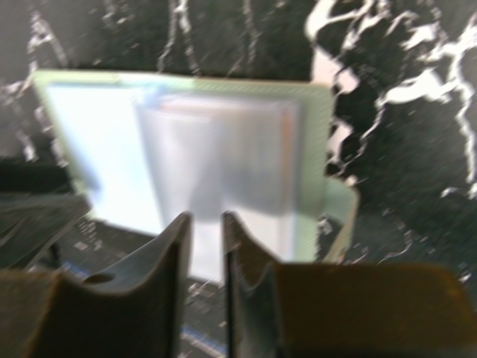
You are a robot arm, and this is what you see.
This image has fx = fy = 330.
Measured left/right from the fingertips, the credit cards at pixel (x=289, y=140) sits 1.5 inches right.
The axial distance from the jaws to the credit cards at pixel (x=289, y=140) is 0.8 inches.
